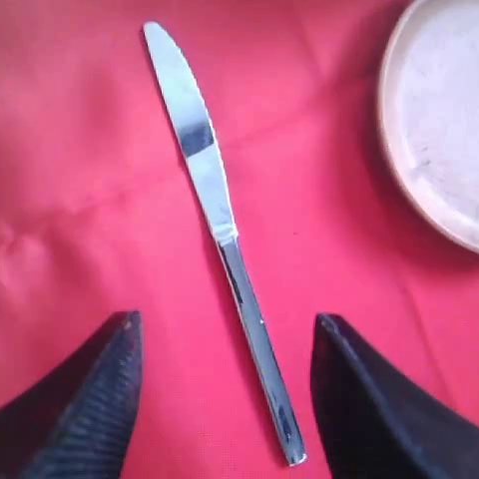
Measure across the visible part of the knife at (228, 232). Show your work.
True size ≈ 20.8 cm
Opposite edges: (157, 23), (305, 458)
Size in pixels = √((305 - 157)² + (458 - 23)²) = 459 px
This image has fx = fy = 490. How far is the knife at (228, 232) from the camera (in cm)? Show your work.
Depth = focal length × true size / size in pixels = 490 × 20.8 / 459 = 22.2 cm
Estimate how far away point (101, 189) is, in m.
0.210
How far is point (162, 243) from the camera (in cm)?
21.6
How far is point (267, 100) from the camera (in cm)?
23.1
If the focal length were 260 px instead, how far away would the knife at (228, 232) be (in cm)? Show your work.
Depth = focal length × true size / size in pixels = 260 × 20.8 / 459 = 11.8 cm
